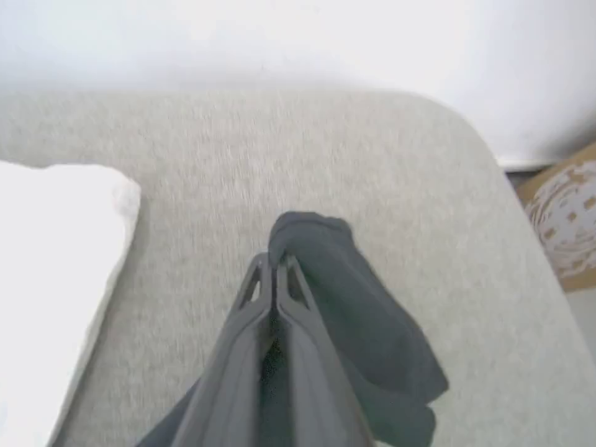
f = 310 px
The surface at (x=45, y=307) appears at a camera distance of 14.5 centimeters.
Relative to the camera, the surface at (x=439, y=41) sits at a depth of 36.4 centimeters.
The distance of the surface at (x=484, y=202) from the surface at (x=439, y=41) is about 21.9 centimeters.
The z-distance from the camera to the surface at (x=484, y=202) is 26.5 centimeters.
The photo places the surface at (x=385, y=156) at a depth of 25.7 centimeters.
